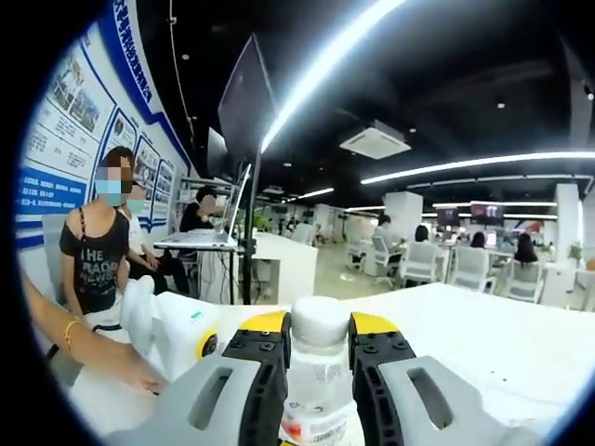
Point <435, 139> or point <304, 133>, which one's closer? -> point <435, 139>
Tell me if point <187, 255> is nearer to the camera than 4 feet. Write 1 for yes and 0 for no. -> 0
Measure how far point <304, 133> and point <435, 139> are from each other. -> approximately 8.3 feet
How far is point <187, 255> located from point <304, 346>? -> approximately 7.1 feet
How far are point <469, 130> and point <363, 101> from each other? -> approximately 6.2 feet
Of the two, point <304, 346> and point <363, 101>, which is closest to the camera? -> point <304, 346>
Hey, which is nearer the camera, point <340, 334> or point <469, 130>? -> point <340, 334>
